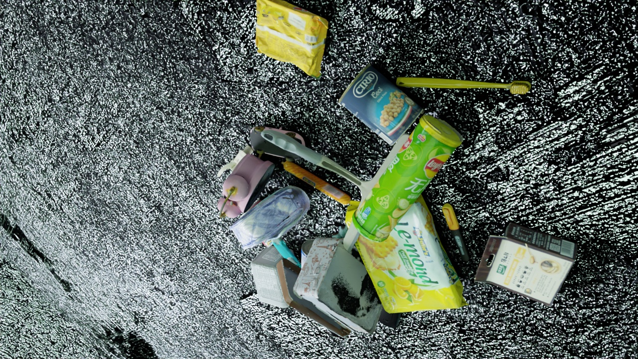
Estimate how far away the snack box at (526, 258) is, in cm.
75.0
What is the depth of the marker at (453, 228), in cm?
80.8
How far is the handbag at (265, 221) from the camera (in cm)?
89.0
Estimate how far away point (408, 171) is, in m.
0.695
